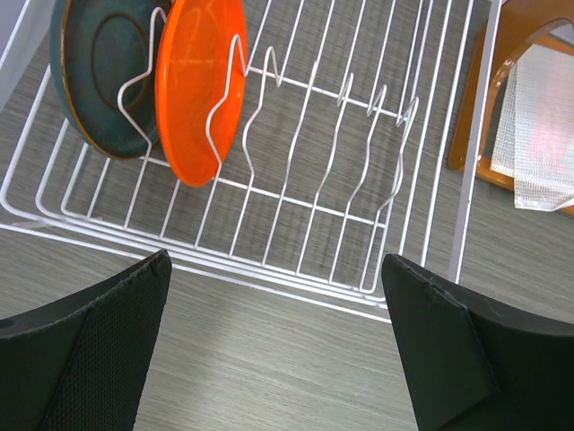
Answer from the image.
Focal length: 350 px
**Question:** Swinging the camera right or left: which one points it more away from the dark teal plate at (99, 36)?
**Answer:** right

**Question:** Which way should the camera pan to bring the dark teal plate at (99, 36) to the centre of the view, left or right?
**Answer:** left

